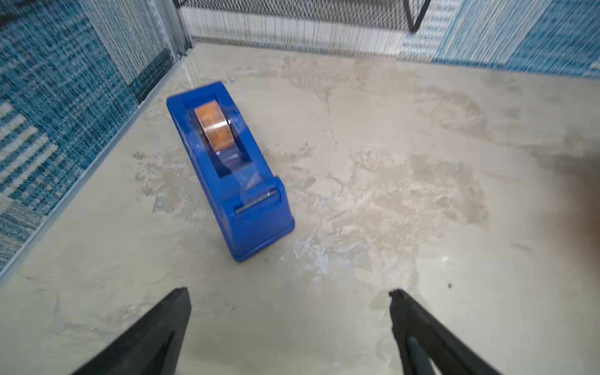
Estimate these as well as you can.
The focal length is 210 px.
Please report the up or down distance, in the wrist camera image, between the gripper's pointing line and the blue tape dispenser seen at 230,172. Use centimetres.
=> up 1.6 centimeters
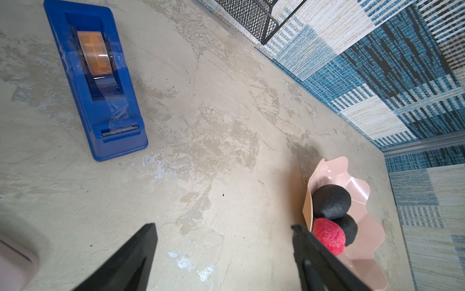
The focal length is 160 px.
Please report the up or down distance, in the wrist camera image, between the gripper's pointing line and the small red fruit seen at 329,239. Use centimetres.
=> down 17.4 centimeters
